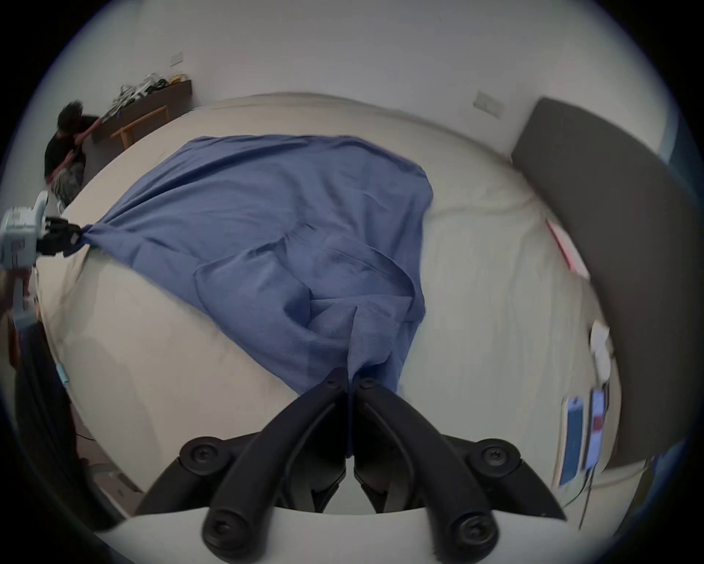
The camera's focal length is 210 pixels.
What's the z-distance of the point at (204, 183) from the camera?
28.0 cm or so.

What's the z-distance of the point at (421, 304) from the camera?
22.0 cm or so.

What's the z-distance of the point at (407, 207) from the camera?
30.7 cm or so.

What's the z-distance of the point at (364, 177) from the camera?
33.6 cm or so.

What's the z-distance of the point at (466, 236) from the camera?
31.2 cm or so.

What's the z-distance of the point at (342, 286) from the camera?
20.6 cm or so.

